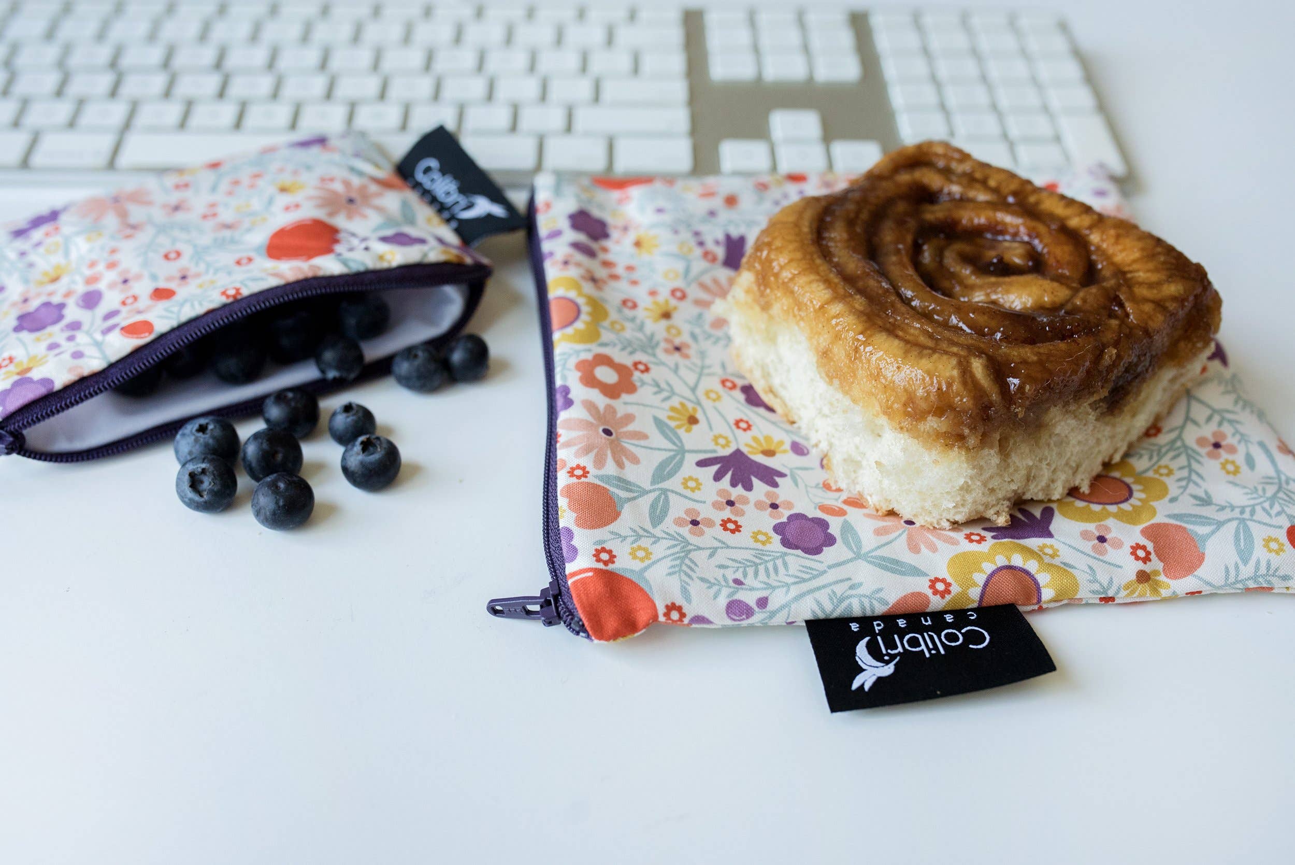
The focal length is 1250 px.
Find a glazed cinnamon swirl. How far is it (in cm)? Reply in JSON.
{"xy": [965, 333], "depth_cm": 27.7}
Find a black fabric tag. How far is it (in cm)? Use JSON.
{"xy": [922, 655], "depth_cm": 26.3}
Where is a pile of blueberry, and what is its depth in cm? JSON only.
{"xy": [298, 422], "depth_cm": 30.6}
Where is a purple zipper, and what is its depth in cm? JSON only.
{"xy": [556, 562], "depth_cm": 27.2}
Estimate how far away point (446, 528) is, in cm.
29.0
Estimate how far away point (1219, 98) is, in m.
0.45
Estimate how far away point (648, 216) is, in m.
0.36
